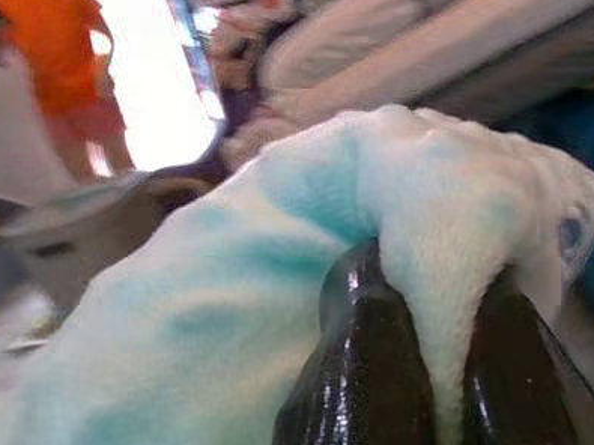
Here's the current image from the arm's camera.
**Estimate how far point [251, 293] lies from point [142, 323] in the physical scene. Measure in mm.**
Approx. 18 millimetres

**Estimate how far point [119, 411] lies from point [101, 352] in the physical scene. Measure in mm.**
Approx. 12 millimetres

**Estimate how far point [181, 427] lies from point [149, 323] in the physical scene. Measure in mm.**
Approx. 20 millimetres

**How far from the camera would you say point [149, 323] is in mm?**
Approx. 102 millimetres

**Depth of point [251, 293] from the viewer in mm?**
Approx. 107 millimetres

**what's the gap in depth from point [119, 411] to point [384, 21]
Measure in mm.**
Approx. 750 millimetres

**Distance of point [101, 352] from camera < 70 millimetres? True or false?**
False

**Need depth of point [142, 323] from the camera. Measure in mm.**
Approx. 103 millimetres

